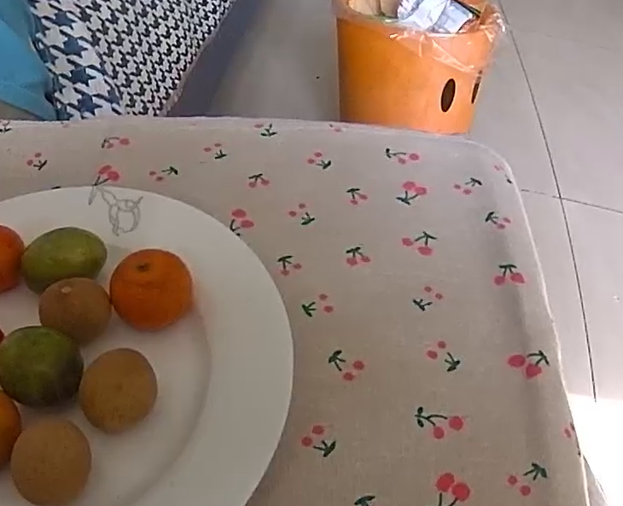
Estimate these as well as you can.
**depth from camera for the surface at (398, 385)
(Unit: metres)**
0.234

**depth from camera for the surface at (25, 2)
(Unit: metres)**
0.341

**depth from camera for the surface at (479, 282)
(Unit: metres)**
0.272

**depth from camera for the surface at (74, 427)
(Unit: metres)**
0.189

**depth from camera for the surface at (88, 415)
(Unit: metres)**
0.200

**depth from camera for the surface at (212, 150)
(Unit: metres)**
0.333

